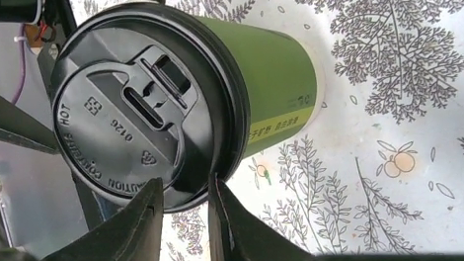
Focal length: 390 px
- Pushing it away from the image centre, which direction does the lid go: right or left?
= left
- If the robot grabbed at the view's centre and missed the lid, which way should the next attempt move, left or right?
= left
